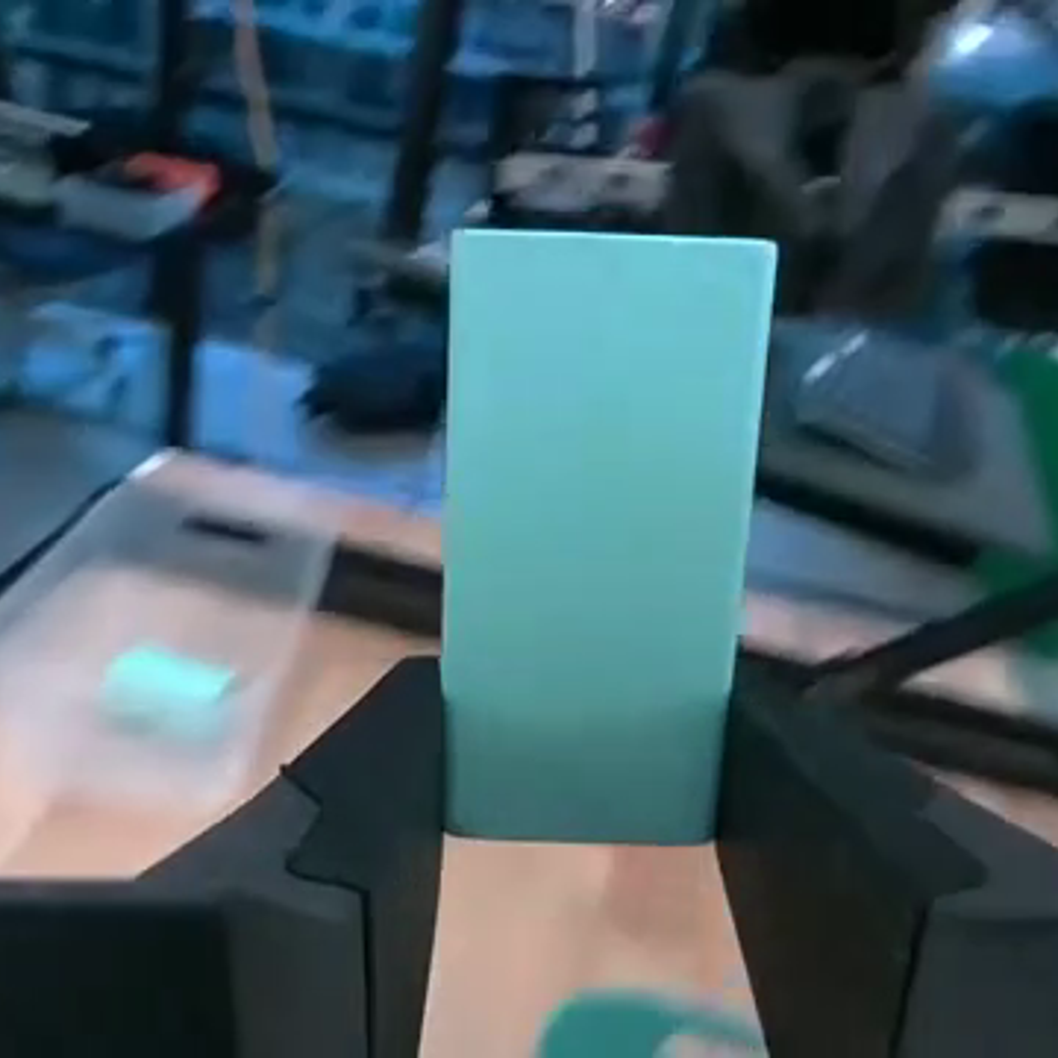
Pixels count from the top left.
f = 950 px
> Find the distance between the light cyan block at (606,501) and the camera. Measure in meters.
It's about 0.095 meters away.
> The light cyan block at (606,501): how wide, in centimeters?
Probably around 3.0 centimeters.
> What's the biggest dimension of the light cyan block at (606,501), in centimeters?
I'd guess 6.2 centimeters.
